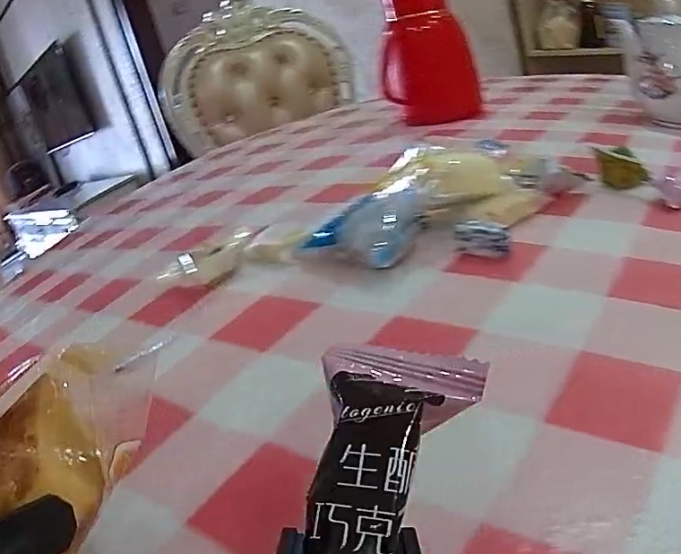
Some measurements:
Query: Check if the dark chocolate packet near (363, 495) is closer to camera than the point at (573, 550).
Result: Yes
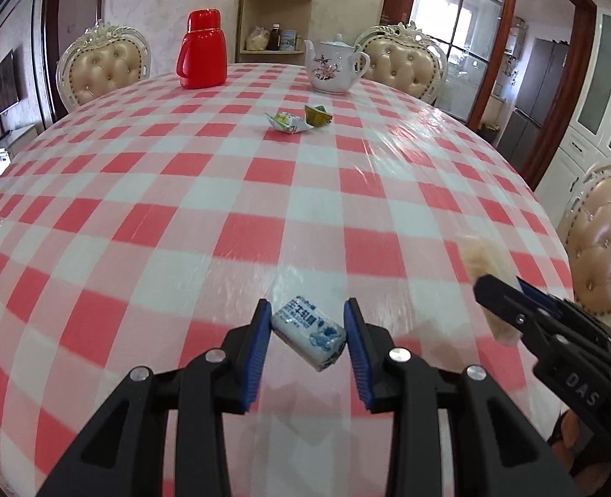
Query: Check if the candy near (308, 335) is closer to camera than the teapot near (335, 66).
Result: Yes
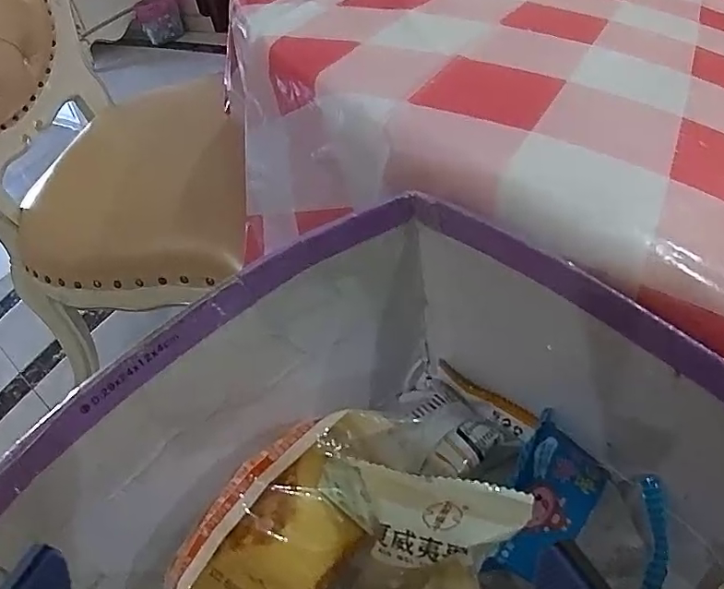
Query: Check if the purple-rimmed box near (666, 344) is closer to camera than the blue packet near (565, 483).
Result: Yes
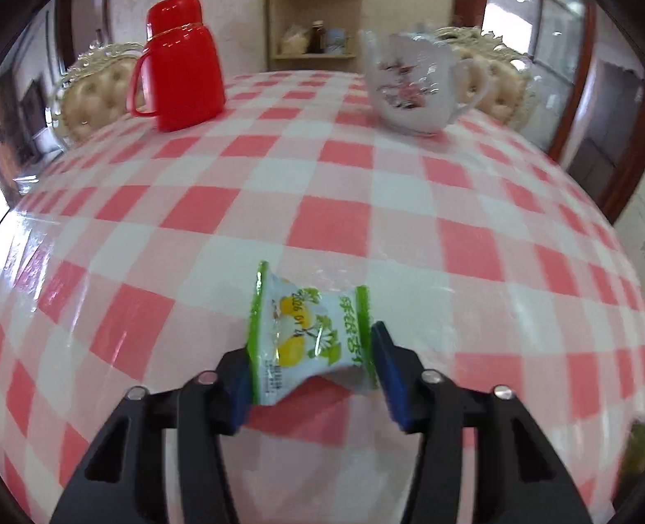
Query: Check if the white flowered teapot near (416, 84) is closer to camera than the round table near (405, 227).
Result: No
